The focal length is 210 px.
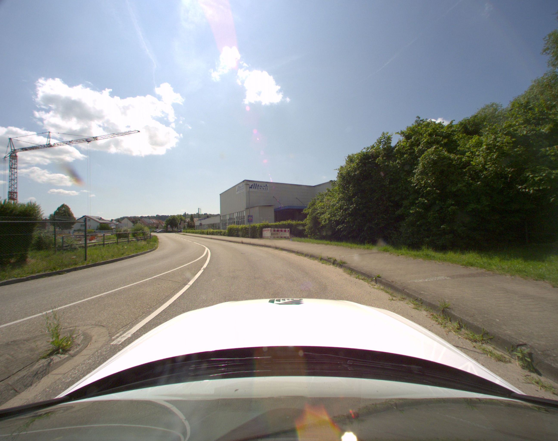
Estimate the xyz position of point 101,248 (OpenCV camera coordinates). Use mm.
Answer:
(-11869, 1905, 13698)

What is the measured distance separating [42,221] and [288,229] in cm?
1899

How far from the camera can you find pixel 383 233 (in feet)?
40.3

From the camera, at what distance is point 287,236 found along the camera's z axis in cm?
2211

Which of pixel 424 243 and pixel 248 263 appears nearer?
pixel 248 263

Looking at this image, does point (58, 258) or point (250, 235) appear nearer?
point (58, 258)

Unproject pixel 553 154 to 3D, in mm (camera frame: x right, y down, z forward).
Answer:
(8295, -1943, 6403)

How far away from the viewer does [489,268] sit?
5288 mm

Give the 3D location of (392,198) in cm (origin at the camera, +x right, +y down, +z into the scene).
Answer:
(582, -109, 1108)

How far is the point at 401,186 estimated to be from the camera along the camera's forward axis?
10518 mm

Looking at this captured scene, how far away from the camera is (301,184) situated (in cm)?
4105

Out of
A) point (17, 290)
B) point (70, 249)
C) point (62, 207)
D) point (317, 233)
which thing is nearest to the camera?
point (17, 290)

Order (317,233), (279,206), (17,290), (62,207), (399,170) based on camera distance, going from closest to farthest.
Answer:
(17,290) → (399,170) → (317,233) → (279,206) → (62,207)

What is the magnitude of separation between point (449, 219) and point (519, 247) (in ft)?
8.88

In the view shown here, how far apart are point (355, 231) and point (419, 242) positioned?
3.73 meters

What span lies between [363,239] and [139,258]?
1302 cm

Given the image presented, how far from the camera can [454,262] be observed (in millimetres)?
6242

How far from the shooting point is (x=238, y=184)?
124 feet

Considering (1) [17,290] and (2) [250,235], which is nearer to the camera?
(1) [17,290]

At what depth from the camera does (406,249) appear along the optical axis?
9.03 meters

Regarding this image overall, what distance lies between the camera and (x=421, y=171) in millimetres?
8425

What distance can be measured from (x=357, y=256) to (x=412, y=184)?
4385 millimetres

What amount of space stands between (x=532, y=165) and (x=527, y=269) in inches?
163
